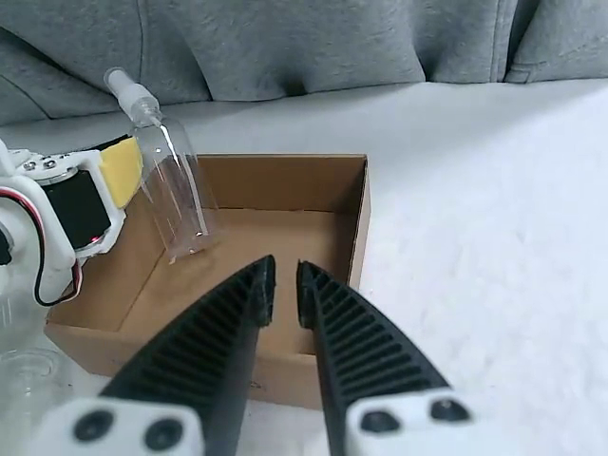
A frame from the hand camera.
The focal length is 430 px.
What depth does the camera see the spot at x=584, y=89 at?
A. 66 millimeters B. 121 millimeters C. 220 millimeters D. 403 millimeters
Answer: D
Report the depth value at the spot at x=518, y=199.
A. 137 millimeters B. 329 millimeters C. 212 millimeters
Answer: B
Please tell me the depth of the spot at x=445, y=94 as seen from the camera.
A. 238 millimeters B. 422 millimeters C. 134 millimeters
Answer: B
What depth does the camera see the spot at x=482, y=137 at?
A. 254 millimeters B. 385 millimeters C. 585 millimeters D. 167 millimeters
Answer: B
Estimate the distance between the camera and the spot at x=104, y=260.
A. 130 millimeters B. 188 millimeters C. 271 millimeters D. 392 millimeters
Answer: C
